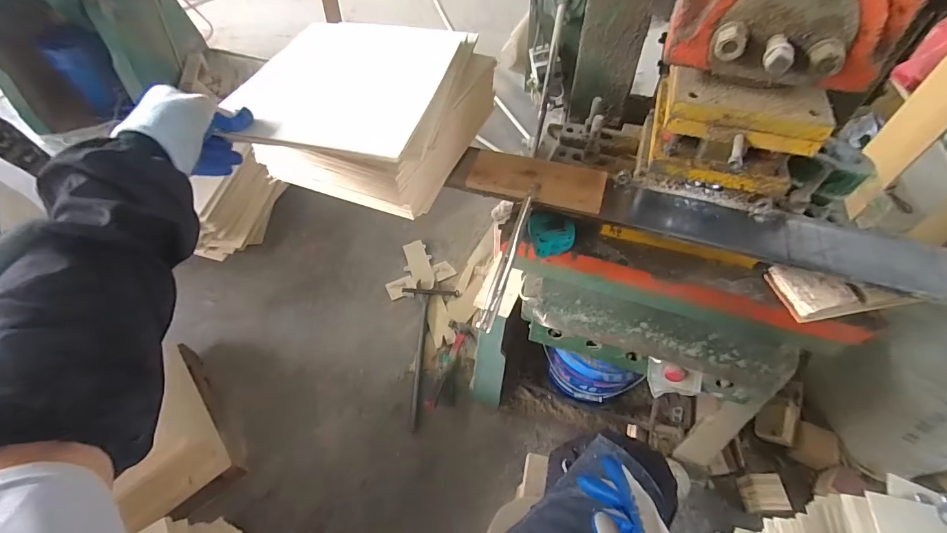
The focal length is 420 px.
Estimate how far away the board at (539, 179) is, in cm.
62.3
